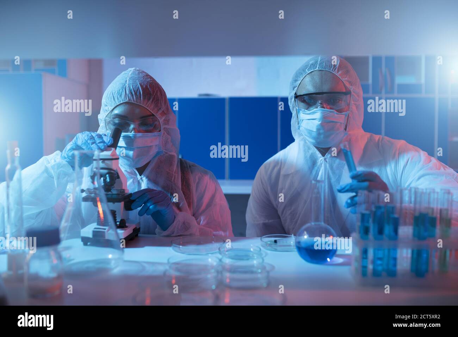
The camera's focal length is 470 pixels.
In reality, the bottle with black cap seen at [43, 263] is 60 mm wide.
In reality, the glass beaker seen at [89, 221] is 103 mm wide.
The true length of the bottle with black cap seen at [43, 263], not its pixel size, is 115 mm.
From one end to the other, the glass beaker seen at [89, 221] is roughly 231 mm.
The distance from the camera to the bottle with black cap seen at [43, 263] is 780 mm.
